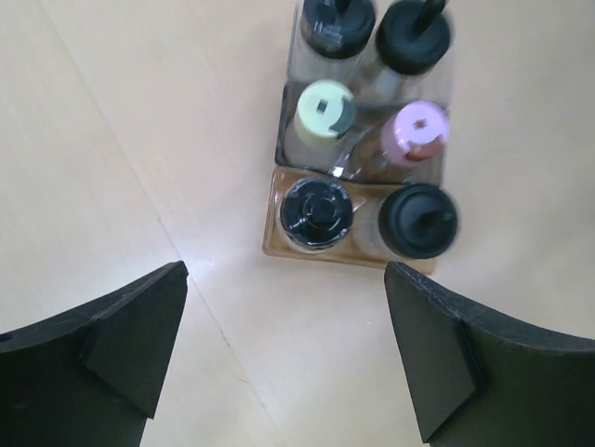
**Question:** Robot, how far are your fingertips from the black-capped spout bottle at (333, 30)? Give it in cm. No need to be exact. Reply in plain English.
**Answer:** 23 centimeters from the fingertips.

**Question:** Which way is the amber-tinted tray at (346, 251) from the gripper, left or right? Reply in plain English.
**Answer:** That's right.

**Question:** how far ahead of the gripper tips is the amber-tinted tray at (346, 251) along its axis
Give it in cm. No need to be exact. Reply in plain English.
**Answer:** The amber-tinted tray at (346, 251): 13 centimeters.

